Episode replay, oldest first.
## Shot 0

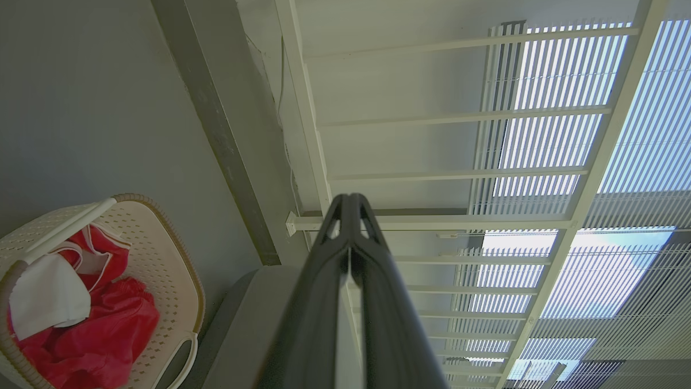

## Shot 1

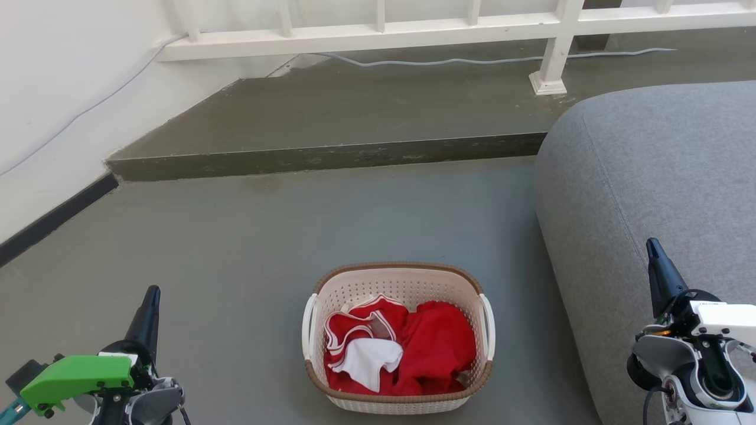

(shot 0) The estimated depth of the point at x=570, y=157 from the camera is 0.830 metres.
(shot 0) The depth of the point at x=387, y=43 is 0.791 metres.
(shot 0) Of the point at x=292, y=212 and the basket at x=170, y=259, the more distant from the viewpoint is the point at x=292, y=212.
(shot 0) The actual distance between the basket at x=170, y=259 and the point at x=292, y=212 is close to 0.632 metres.
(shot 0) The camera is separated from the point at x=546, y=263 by 1.066 metres.
